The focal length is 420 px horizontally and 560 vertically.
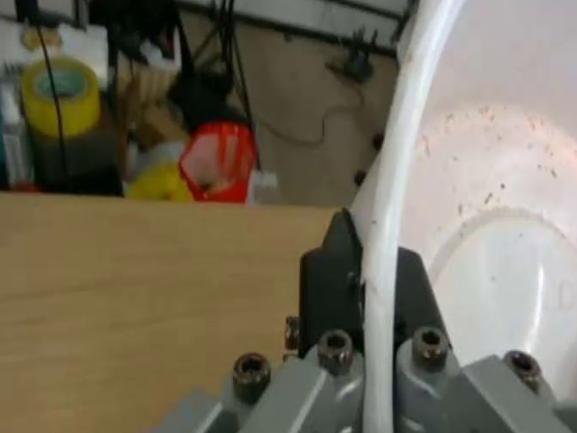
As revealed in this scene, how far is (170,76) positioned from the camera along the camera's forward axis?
1.922m

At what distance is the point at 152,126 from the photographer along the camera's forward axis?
5.581 ft

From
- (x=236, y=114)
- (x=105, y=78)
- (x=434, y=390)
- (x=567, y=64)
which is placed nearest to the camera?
(x=434, y=390)

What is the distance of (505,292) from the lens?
0.187 meters

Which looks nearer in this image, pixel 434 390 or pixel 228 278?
pixel 434 390

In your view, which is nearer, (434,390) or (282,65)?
(434,390)

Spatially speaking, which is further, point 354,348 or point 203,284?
point 203,284

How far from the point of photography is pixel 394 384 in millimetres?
99

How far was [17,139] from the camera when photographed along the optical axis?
757mm

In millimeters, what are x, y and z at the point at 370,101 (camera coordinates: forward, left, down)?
(2738, -536, -559)

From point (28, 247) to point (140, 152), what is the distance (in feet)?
3.916

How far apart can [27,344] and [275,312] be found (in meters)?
0.270

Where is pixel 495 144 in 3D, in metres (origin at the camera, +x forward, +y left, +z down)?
(0.192, -0.097, -0.025)

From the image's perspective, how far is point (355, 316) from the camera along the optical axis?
0.107 m

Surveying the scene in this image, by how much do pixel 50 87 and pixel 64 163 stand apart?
11.2 cm

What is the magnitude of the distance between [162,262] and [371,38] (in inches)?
113.74

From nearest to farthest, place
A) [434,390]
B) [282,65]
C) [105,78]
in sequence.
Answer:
[434,390] → [105,78] → [282,65]

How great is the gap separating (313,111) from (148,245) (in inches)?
78.20

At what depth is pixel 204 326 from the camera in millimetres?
503

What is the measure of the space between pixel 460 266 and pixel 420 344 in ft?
0.329

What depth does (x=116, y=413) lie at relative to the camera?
1.370ft

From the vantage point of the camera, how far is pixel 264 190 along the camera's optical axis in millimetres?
1827

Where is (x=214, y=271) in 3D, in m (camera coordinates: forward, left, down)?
(0.556, 0.096, 0.054)
